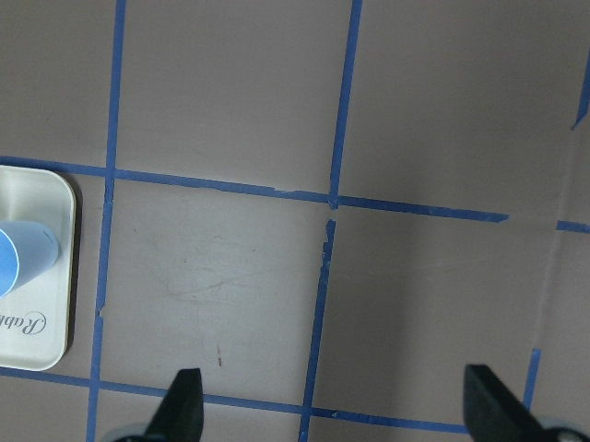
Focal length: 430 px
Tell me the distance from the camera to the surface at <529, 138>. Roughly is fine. 44 centimetres
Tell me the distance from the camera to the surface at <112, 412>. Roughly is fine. 49 centimetres
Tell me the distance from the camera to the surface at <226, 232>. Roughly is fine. 46 centimetres
